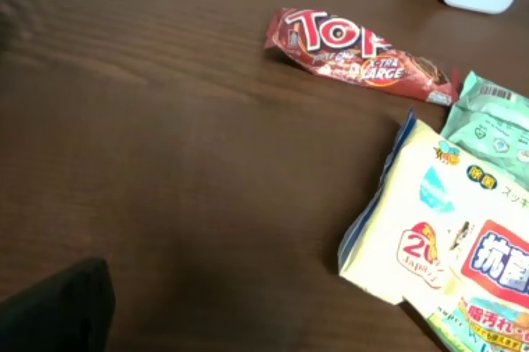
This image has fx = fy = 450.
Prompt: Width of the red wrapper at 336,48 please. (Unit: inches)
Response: around 1.6 in

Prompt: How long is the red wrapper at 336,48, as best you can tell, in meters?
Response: around 0.154 m

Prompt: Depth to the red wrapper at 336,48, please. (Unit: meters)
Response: around 0.333 m

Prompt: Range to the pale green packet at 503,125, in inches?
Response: around 12.9 in

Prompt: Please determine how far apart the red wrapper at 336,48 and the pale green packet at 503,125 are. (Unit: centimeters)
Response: around 13.4 cm

